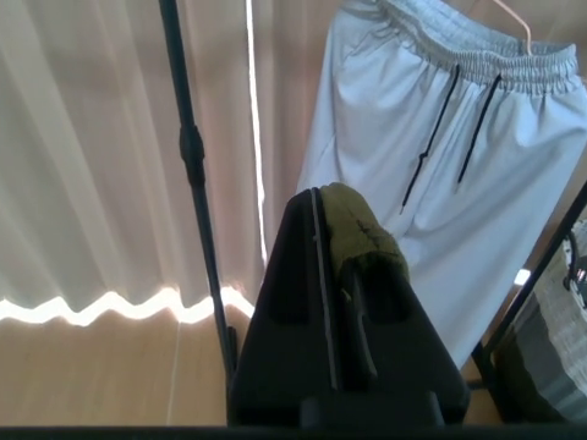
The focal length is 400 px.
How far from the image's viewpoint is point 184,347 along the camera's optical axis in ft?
4.017

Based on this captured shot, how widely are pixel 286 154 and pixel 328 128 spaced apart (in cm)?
20.7

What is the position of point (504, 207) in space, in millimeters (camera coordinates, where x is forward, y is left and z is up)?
(535, -283, 18)

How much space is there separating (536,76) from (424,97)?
150 mm

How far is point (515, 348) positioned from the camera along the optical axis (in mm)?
1054

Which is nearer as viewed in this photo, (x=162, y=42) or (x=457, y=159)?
(x=457, y=159)

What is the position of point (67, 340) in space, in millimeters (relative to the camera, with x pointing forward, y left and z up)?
(1235, 702, -374)

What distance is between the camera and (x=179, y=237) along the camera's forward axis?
1096mm

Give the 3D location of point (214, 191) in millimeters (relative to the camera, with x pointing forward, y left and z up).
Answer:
(1062, 211, 78)

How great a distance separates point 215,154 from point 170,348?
634 millimetres

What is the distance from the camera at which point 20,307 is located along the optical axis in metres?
1.286

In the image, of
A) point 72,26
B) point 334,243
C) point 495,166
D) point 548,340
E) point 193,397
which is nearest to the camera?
point 334,243

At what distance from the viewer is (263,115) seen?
87.4 cm

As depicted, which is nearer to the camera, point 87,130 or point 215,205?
point 87,130

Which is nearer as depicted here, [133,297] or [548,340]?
[548,340]

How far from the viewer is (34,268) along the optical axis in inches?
45.54

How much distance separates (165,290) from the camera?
4.319 feet

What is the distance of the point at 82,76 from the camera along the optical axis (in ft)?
2.625

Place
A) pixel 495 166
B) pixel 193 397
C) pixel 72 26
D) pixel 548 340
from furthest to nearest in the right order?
pixel 193 397, pixel 548 340, pixel 72 26, pixel 495 166

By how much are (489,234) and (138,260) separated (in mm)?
971

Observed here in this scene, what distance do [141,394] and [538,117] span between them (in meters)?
1.147

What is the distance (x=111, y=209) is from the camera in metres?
1.032

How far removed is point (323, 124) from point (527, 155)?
38.5cm
